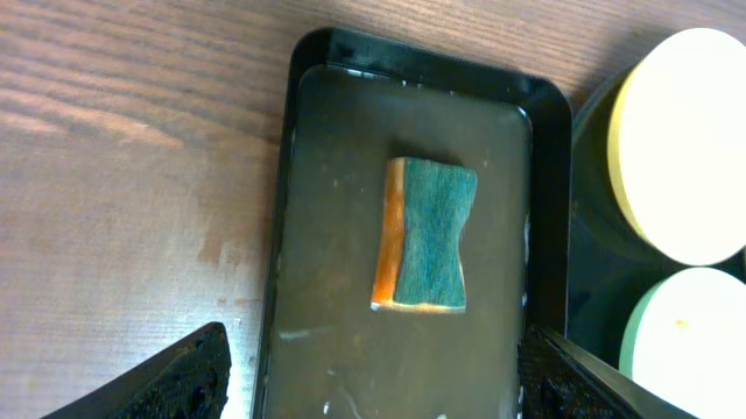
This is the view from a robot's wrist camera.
[request] How far forward is the sponge at (430, 236), measured from the fingertips along where the gripper points (m)? Format: JSON
[reply] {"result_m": 0.126}
[request] Give the straight-line distance between the small tray at (291, 233) and the tool tip. I need it in m. Format: JSON
[reply] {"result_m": 0.145}
[request] Is the sponge at (430, 236) on the left or right of the gripper as seen in the photo? Format: JSON
[reply] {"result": "right"}
